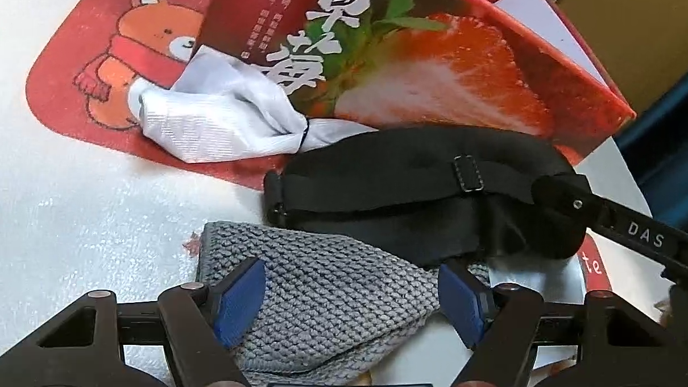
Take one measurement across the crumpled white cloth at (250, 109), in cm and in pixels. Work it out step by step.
Actual span ≈ 4.8 cm
Edge pixels: (224, 161), (267, 78)
Span in pixels = √((267 - 224)² + (161 - 78)²) = 93 px
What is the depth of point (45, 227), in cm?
14.9
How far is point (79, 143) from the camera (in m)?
0.180
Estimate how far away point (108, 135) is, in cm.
19.3
